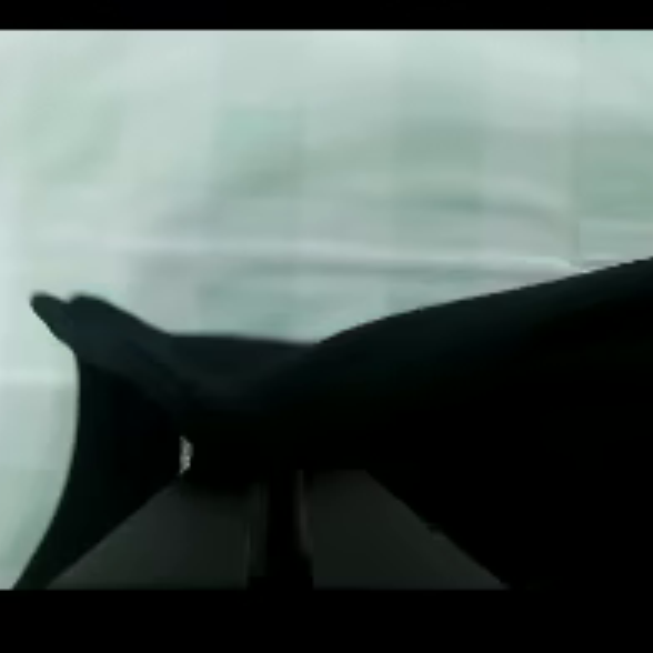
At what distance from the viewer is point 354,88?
34.1 centimetres

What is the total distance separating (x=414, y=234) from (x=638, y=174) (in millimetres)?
100

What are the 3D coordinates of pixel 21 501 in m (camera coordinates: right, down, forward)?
(-0.123, 0.071, 0.318)

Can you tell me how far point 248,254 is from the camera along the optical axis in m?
0.330

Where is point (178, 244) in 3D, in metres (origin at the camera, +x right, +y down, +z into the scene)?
(-0.061, -0.034, 0.327)

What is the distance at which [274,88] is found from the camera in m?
0.338

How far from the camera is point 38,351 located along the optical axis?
1.050 feet

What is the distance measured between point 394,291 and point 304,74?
0.100 metres

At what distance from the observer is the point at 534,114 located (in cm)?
34.6

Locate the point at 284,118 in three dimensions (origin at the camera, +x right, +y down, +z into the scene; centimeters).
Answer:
(-1.8, -8.8, 33.8)

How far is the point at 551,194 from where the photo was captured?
343 millimetres

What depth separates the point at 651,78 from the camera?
0.352 m

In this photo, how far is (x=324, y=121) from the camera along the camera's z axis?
0.339 metres

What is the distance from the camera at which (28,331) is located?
12.59 inches

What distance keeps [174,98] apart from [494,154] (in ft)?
0.450

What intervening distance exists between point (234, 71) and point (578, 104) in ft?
0.484

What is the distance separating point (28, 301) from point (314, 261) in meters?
0.118
